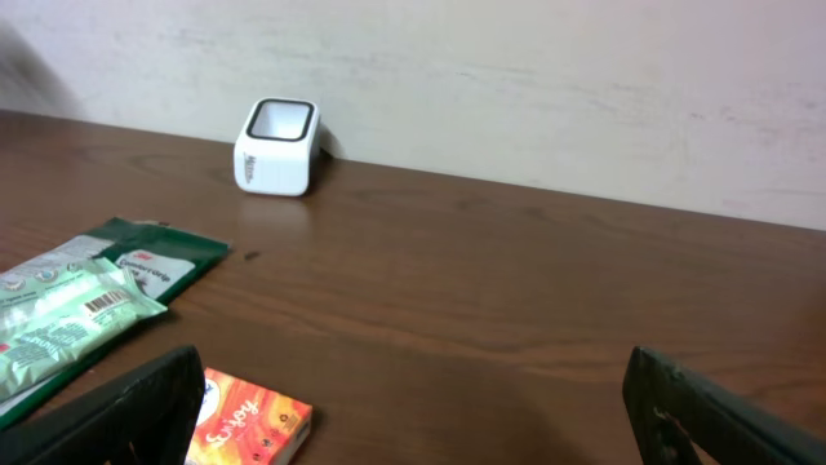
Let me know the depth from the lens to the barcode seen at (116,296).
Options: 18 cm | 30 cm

30 cm

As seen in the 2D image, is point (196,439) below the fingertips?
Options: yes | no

yes

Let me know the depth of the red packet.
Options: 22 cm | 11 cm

22 cm

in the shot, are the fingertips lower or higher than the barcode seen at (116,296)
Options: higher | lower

lower

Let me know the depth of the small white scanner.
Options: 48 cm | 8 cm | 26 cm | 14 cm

48 cm

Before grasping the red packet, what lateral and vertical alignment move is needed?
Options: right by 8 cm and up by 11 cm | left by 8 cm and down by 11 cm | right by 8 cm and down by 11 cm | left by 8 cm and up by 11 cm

left by 8 cm and down by 11 cm

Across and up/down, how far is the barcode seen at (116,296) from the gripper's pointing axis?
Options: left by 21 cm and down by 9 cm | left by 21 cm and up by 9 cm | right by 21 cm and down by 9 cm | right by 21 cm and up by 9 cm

left by 21 cm and down by 9 cm

